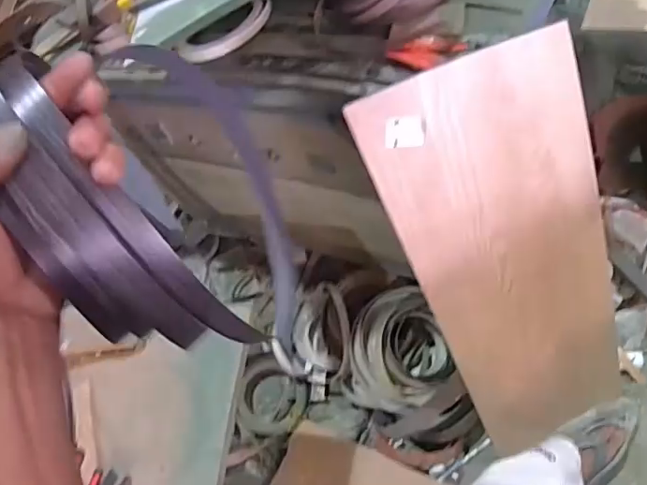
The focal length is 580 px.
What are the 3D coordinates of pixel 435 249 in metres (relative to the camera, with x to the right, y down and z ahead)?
(0.179, 0.011, 0.922)

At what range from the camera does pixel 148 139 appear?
56.86 inches

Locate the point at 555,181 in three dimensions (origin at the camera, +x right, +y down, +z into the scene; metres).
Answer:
(0.372, -0.109, 0.891)

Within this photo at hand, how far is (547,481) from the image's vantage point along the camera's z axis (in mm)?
645

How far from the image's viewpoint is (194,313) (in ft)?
1.26

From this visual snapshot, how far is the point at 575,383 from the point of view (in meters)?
1.16

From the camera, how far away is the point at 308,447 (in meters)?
1.38

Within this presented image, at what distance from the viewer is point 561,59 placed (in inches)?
30.33

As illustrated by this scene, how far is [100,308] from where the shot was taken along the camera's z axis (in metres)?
0.35

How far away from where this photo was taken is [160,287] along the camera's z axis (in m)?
0.36

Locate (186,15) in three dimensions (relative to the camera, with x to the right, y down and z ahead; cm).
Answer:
(-21.7, -33.8, 80.4)

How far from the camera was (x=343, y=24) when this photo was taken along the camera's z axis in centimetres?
97.1
